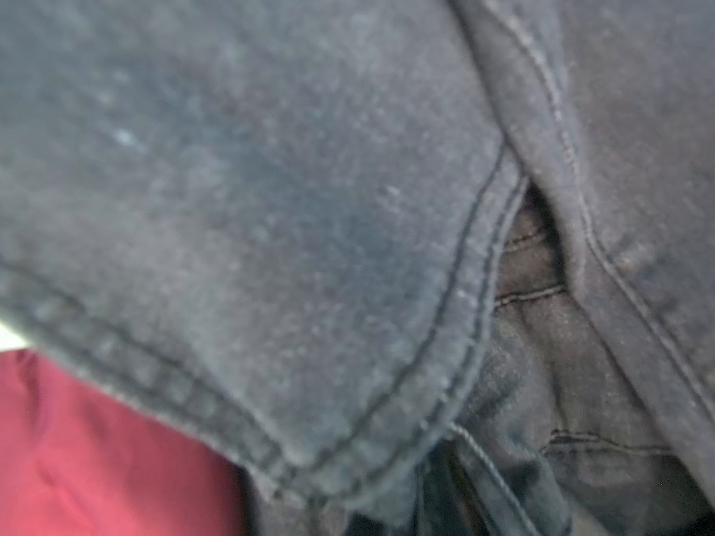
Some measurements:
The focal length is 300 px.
What's the front-to-back distance from the surface at (505, 112) to the surface at (606, 430), relative to the camera? In cm, please. Answer: It's 2.8 cm farther away.
Quick one: depth of the surface at (419, 75)? In cm, please. Answer: I'd estimate 6.2 cm.
What's the z-distance of the surface at (370, 112) from the camera? In cm, please. Answer: Estimated at 6.0 cm.
Depth estimate for the surface at (390, 102), please. In cm, please. Answer: 6.1 cm or so.
What is the depth value of the surface at (160, 416)? In cm, please. Answer: It's about 5.8 cm away.
From this vantage point, how far off is the surface at (454, 473)? In cm, please. Answer: It's 6.8 cm away.
